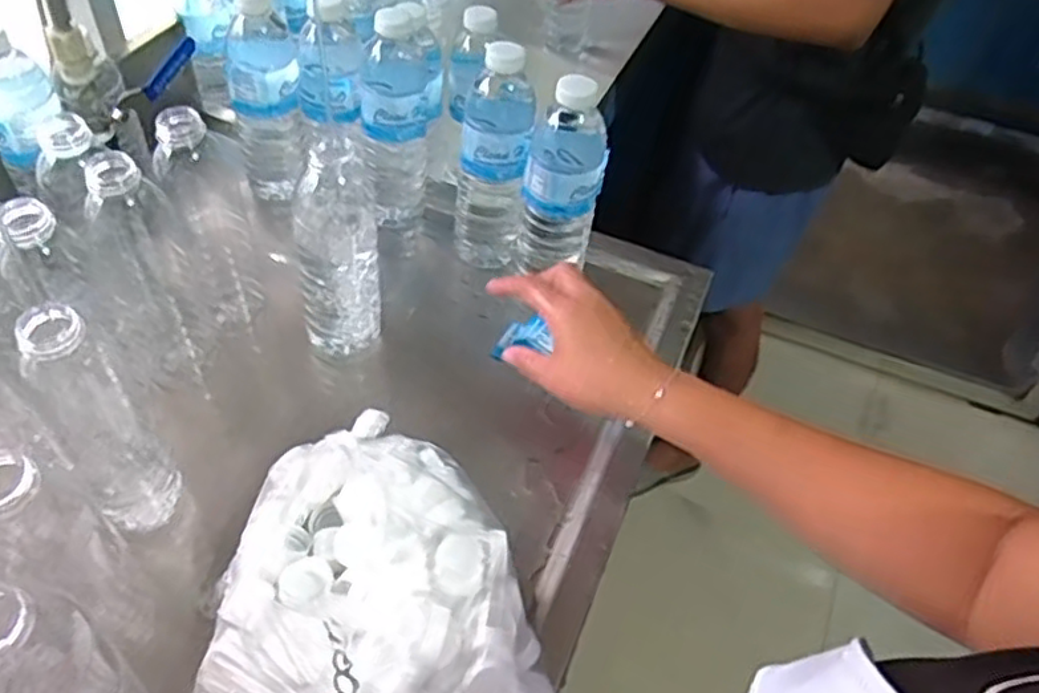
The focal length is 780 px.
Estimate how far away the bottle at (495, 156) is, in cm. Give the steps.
Edges: (509, 41), (474, 267)
Physical size ~ 19.8 cm
Size in pixels = sqrt((509 - 474)**2 + (267 - 41)**2) = 229 px
Distance = focal length * physical size / size in pixels = 780 * 19.8 / 229 = 67.4 cm
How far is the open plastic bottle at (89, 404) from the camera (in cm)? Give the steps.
Edges: (29, 311), (162, 527)
Physical size ~ 16.1 cm
Size in pixels = sqrt((162 - 29)**2 + (527 - 311)**2) = 254 px
Distance = focal length * physical size / size in pixels = 780 * 16.1 / 254 = 49.4 cm
